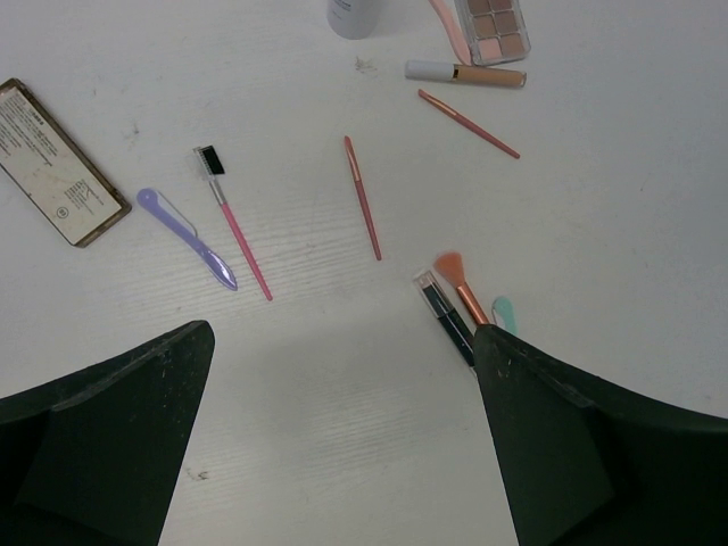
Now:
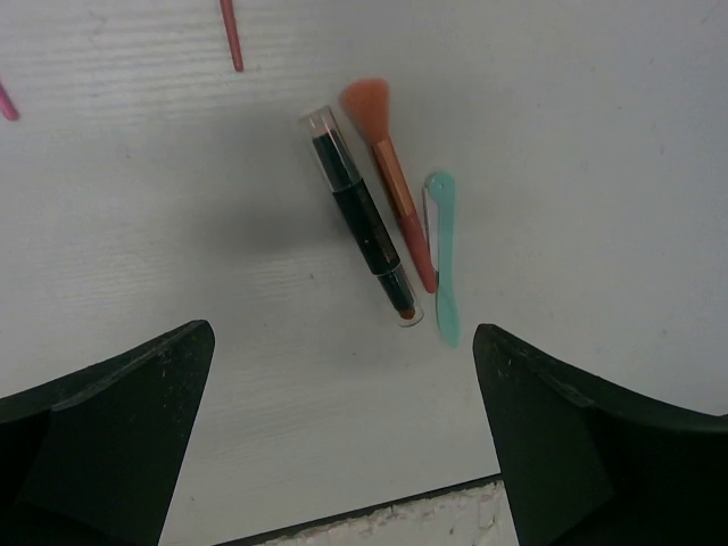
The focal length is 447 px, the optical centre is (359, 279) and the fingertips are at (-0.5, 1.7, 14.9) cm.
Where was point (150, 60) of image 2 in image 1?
[335, 262]
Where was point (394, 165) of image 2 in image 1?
[471, 297]
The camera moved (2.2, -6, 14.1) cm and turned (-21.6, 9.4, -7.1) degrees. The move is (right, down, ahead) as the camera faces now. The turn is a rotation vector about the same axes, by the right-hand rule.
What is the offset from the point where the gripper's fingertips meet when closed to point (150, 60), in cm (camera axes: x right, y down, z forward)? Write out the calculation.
Match in image 1: (335, 262)
Lens distortion: small
Corrected for the turn = (335, 262) rotated by (21.6, -9.4, 7.1) degrees = (267, 71)
Parallax in x = 267 - 150 = 117 px
Pixels from centre = 267 - 359 = -92 px
Depth = (focal length * move right - pixels from centre * move ahead) / parallax = (447 * 2.2 - (-92) * 14.1) / 117 = (983.4 - (-1297.2)) / 117 = 2280.6 / 117 = 19.5 cm
Right of the camera ≈ -9.3 cm
Down from the camera ≈ -9.7 cm
From the fingertips = (right, down, depth) - fingertips = (-9.3, -9.7, 19.5) - (-0.5, 1.7, 14.9) = (-8.8, -11.4, 4.6) cm
Would the fingertips close on that exact spot? no
